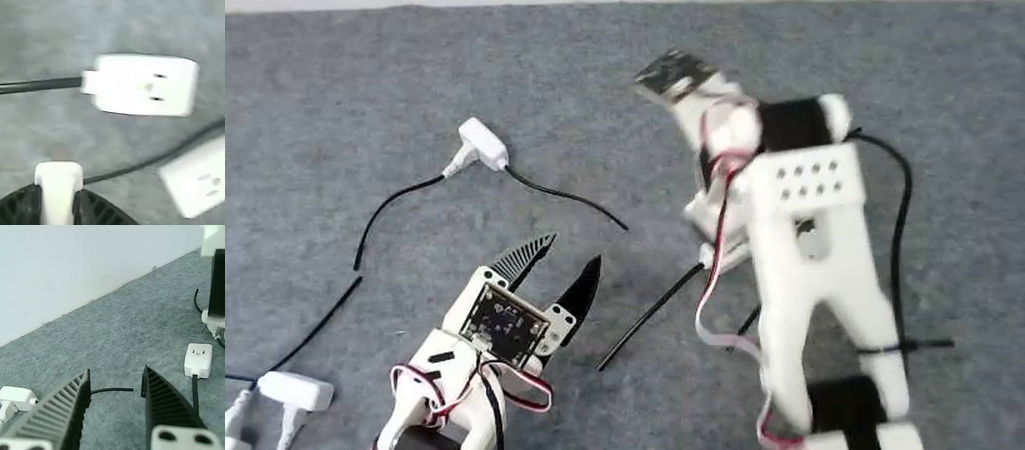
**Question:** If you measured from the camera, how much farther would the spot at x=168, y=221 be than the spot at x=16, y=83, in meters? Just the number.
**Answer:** 0.036

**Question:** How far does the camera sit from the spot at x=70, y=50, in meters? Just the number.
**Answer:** 0.226

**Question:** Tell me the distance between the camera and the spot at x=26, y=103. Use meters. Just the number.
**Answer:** 0.230

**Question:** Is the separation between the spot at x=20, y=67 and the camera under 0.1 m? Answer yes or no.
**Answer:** No

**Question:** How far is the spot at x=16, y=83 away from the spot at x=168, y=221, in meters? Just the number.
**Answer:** 0.129

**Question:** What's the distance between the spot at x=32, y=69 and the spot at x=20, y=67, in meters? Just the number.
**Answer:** 0.007

